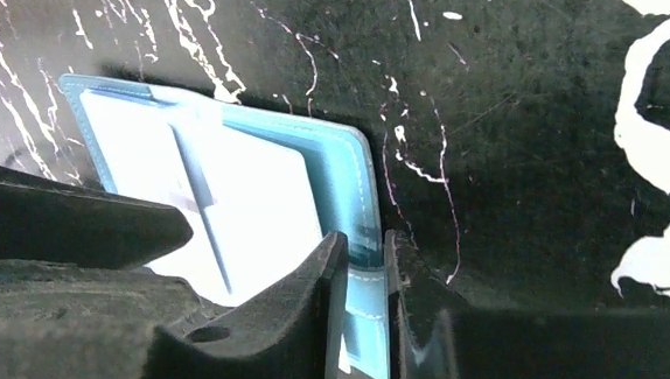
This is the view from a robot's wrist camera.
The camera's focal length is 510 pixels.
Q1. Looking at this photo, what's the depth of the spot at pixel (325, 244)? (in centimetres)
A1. 13.2 centimetres

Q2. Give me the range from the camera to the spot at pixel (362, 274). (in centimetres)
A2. 16.8 centimetres

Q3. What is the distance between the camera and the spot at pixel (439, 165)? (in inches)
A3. 5.2 inches

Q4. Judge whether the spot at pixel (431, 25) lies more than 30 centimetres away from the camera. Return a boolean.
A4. false

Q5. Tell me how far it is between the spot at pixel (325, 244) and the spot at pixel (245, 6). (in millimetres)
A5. 73 millimetres

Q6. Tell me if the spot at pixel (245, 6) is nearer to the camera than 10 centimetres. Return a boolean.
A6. false

